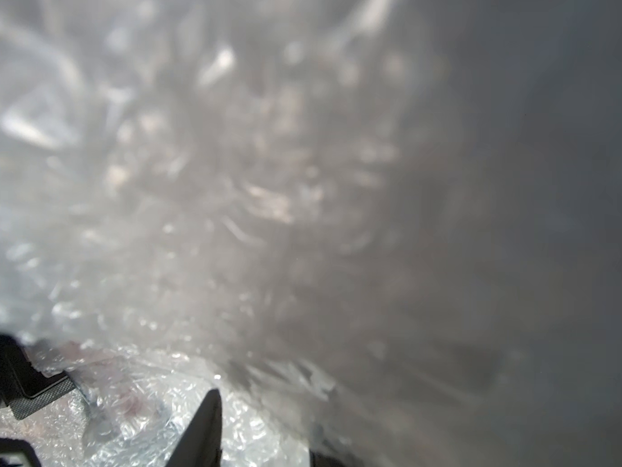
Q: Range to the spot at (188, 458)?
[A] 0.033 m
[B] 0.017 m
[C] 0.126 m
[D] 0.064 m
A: [D]
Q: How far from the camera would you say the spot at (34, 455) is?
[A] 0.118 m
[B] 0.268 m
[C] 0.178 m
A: [A]
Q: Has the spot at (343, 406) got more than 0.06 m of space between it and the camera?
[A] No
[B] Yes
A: [B]
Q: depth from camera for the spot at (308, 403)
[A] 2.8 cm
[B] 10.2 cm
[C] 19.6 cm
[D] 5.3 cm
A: [B]
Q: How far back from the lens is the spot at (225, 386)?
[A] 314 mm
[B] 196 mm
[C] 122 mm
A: [C]
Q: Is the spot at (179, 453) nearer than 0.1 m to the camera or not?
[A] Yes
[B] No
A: [A]
